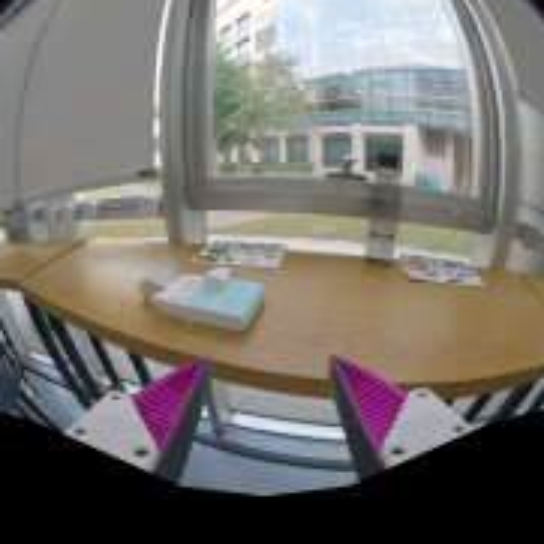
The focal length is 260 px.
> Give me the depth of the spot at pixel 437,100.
~0.492 metres.
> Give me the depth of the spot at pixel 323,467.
~0.839 metres.
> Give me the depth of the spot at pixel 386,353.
~0.317 metres.
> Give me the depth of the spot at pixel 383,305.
~0.428 metres.
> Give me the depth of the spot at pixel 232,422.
~1.138 metres.
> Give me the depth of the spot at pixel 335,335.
~0.362 metres.
